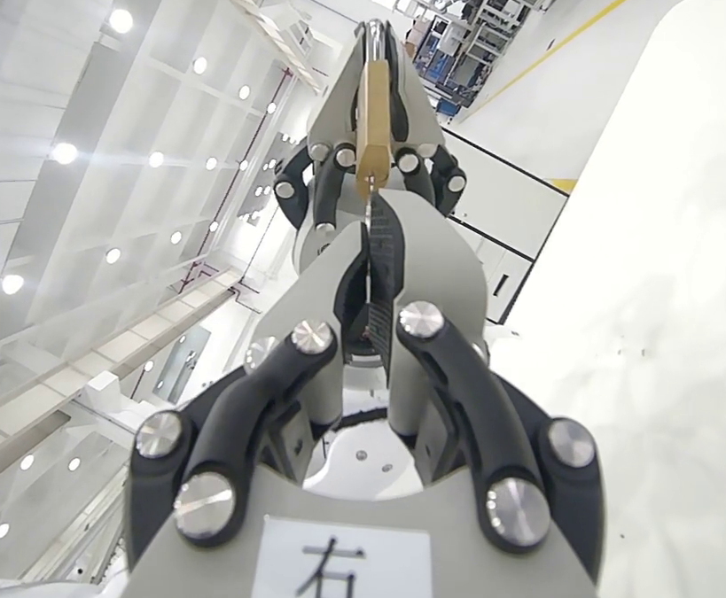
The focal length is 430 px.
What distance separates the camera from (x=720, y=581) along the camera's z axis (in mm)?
219

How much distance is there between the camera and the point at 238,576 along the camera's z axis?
0.227 feet

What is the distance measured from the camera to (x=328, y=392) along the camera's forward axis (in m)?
0.106

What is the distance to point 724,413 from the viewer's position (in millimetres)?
251

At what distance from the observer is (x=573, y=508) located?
82mm

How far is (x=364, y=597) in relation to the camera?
67 mm
